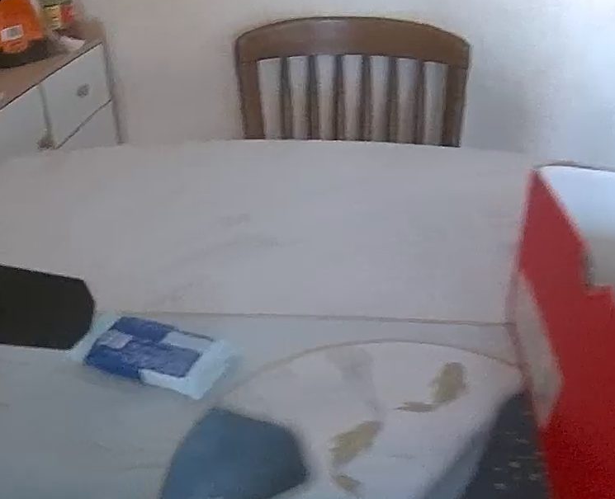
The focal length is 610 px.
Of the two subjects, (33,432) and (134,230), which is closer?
(33,432)

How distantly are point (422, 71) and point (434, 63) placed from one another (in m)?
0.040

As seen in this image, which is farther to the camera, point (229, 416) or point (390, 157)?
point (390, 157)

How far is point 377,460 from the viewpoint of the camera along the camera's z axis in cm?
29.4

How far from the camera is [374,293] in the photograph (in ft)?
1.370

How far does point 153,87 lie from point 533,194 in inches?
43.59

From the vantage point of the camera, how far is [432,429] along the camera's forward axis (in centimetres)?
31.1

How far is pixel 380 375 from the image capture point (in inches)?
13.68

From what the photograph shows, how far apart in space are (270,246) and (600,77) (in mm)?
1038

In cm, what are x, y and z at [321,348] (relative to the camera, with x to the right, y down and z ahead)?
(0.9, 6.0, 36.9)

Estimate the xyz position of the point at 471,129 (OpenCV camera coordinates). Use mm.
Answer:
(352, -268, 1285)

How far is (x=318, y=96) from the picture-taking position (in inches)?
49.32

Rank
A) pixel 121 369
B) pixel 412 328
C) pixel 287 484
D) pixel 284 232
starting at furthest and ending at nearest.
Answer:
pixel 284 232
pixel 412 328
pixel 121 369
pixel 287 484

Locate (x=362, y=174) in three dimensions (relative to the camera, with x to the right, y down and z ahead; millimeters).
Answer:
(52, -72, 580)

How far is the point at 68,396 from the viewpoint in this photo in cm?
33.8

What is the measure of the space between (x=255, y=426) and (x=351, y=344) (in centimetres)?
8.7

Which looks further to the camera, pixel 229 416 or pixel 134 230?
pixel 134 230

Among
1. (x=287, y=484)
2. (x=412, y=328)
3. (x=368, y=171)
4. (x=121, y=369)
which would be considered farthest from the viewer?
(x=368, y=171)

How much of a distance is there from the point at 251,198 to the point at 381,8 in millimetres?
794

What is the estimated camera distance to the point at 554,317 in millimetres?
295

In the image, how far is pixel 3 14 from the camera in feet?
3.254

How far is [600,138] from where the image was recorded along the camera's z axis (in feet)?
4.113

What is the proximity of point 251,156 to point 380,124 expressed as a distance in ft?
2.258
